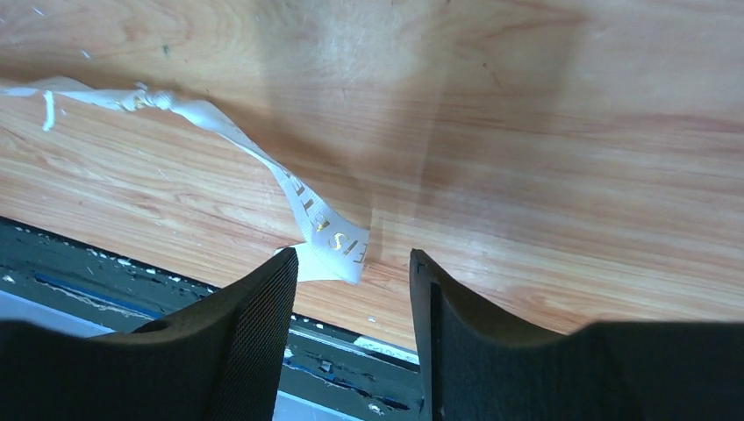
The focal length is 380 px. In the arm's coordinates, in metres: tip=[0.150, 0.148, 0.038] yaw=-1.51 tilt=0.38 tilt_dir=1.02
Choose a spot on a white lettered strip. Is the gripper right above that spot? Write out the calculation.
White lettered strip: pixel (332, 252)
Going straight down, the gripper lands at: (373, 217)
Offset right in the picture ≈ -0.016 m
Offset up in the picture ≈ -0.017 m
Picture right, in the arm's axes = (cos(yaw), sin(yaw)) = (cos(-1.51), sin(-1.51)) = (0.061, -0.998)
Picture up, in the arm's axes = (-sin(yaw), cos(yaw)) = (0.998, 0.061)
Move = offset right × picture right + offset up × picture up = -0.016 × (0.061, -0.998) + (-0.017) × (0.998, 0.061) = (-0.018, 0.015) m
Target = tip + move = (0.150, 0.148) + (-0.018, 0.015) = (0.132, 0.163) m
Distance to move = √((-0.018)² + 0.015²) = 0.023 m
Lined up (within 0.02 m)? 0.023 ≥ 0.02, so no
